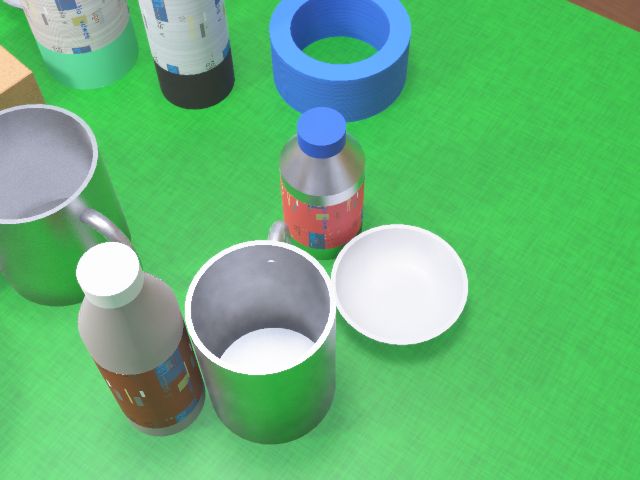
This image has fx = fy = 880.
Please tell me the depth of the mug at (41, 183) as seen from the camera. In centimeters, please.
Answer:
62.0
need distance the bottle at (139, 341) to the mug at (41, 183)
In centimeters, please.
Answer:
22.2
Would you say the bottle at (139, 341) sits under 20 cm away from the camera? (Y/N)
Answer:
N.
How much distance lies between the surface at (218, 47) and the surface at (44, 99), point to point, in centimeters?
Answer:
15.5
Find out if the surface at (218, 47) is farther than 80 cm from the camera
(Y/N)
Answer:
N.
